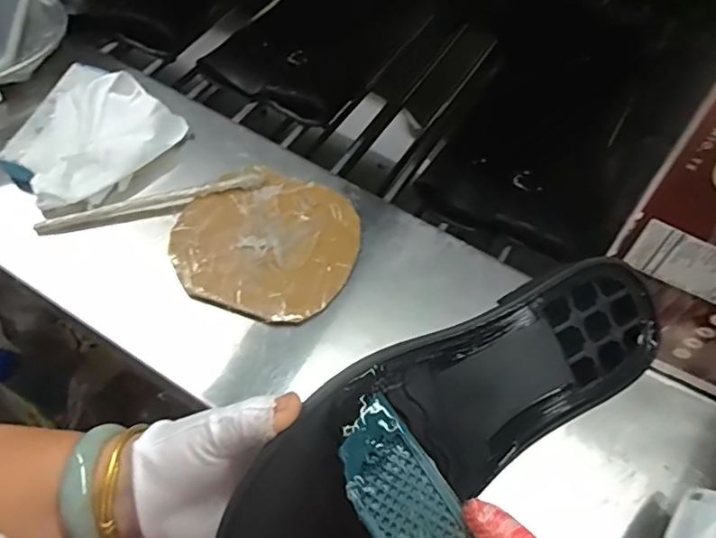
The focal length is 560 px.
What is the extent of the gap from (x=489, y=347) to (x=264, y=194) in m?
0.295

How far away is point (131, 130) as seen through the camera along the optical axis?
51.0 cm

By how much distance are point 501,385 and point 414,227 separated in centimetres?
25.7

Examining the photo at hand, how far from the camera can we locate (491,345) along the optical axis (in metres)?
0.274

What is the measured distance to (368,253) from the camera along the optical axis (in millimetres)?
502

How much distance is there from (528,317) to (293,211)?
0.882ft

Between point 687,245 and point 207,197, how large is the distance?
1.236ft

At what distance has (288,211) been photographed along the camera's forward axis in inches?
19.43

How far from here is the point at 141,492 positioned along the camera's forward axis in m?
0.285

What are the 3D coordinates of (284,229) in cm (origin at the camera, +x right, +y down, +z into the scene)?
(-6.4, -3.4, 48.2)

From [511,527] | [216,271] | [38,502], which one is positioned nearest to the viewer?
[511,527]

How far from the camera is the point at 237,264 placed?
466 mm

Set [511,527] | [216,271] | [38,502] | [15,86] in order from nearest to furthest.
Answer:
[511,527] < [38,502] < [216,271] < [15,86]

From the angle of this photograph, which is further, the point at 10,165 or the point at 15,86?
the point at 15,86

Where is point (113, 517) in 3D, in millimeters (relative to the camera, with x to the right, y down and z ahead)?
(-129, 131, 293)

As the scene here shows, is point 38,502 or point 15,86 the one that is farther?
point 15,86

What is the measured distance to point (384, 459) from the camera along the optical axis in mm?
237

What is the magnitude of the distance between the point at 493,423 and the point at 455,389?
2.5cm

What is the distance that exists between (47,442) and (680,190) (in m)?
0.398

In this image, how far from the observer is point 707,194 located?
0.327 m

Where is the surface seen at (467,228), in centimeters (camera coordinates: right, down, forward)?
(10.7, -3.9, 54.4)

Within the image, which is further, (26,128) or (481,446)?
(26,128)

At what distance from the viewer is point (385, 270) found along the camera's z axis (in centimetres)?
49.9
